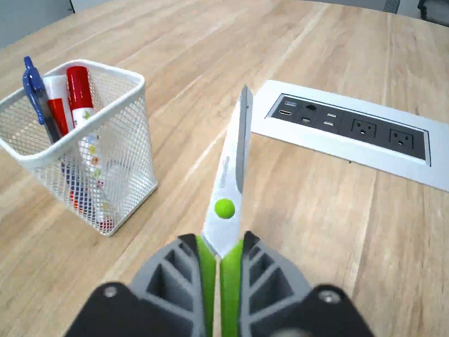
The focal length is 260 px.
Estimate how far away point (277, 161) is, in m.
0.267
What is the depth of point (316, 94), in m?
0.347
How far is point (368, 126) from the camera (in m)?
0.295
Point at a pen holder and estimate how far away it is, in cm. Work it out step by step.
Position in the image: (103, 195)
Endpoints: (40, 182), (140, 75)
Span in pixels = sqrt((140 - 40)^2 + (182 - 75)^2) = 146 px
Real span ≈ 9.4 cm
Distance = focal length * real span / span in pixels = 260 * 9.4 / 146 = 16.7 cm
